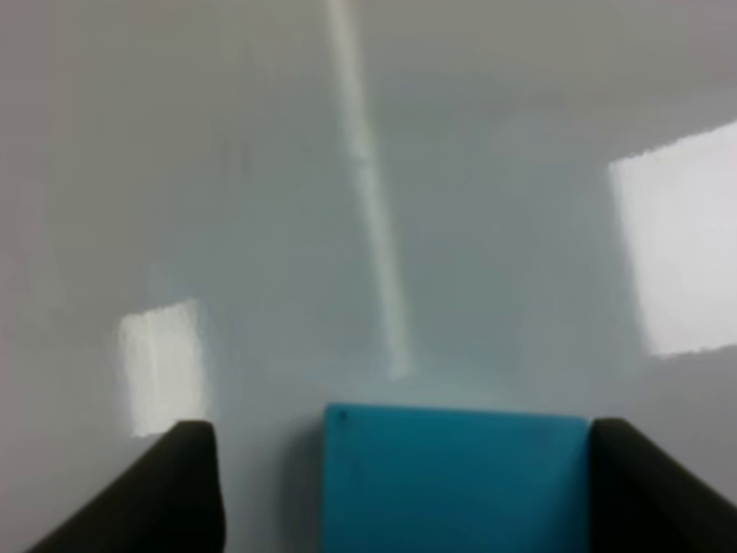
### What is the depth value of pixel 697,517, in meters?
about 0.087 meters

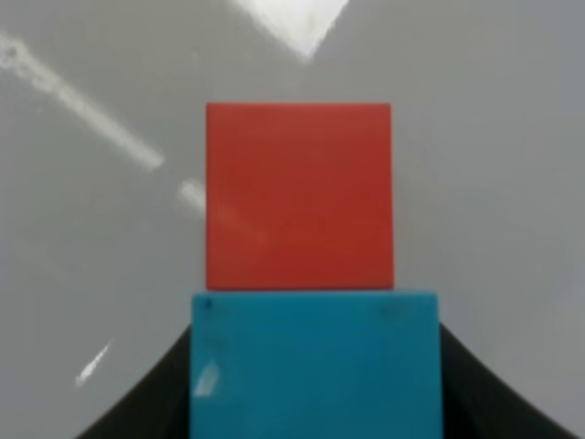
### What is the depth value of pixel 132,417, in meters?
about 0.100 meters

